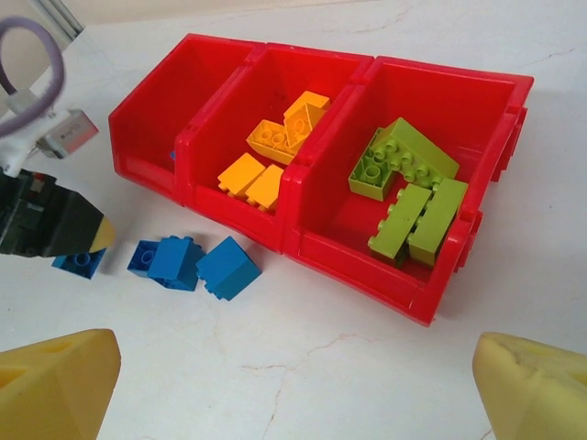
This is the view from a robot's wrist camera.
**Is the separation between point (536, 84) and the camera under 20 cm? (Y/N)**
N

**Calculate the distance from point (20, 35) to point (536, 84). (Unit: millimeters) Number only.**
880

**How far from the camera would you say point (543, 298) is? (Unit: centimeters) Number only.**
24.5

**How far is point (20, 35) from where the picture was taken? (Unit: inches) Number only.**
27.7

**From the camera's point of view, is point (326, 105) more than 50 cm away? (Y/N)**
N

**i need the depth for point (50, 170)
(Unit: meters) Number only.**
0.503

